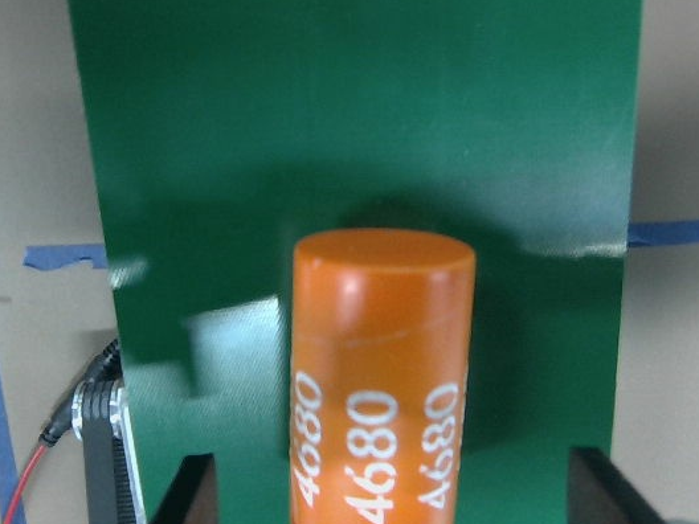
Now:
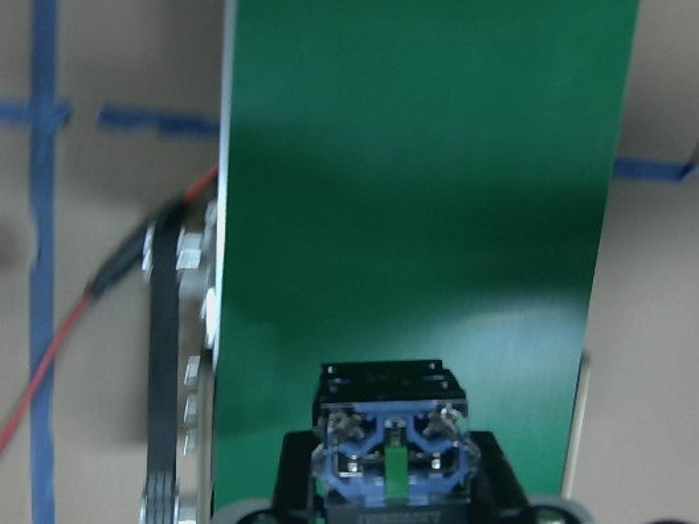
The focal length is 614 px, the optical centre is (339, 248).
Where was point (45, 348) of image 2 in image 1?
[13, 494]
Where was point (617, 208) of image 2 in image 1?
[657, 281]
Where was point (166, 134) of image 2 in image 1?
[99, 267]
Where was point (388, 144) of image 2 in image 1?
hidden
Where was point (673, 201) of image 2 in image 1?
out of view
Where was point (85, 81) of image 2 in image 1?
[3, 223]
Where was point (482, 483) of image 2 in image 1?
on the gripper
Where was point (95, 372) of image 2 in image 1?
[68, 512]
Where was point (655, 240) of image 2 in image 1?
out of view
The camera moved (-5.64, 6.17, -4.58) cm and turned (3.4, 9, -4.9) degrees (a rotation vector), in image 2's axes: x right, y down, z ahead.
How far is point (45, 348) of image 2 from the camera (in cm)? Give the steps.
Same point in image 1: (13, 494)
Lens distortion: small
Without the rotation = (13, 494) rotated by (-3.4, -9, 4.9) degrees = (-160, 530)
Parallax in x = -160 − 45 = -205 px
Pixels from centre = -160 − 339 = -499 px
Depth = (focal length × move right − pixels from centre × move ahead) / parallax = (614 × (-5.64) − (-499) × (-4.58)) / (-205) = (-3462.96 − 2285.42) / (-205) = -5748.38 / (-205) = 28.0 cm
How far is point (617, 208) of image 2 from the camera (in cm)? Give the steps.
Same point in image 1: (657, 281)
Lens distortion: small
Without the rotation = (657, 281) rotated by (-3.4, -9, 4.9) degrees = (539, 336)
Parallax in y = 336 − 208 = 128 px
Pixels from centre = 336 − 248 = 88 px
Depth = (focal length × move down − pixels from centre × move ahead) / parallax = (614 × 6.17 − 88 × (-4.58)) / 128 = (3788.38 − (-403.04)) / 128 = 4191.42 / 128 = 32.7 cm
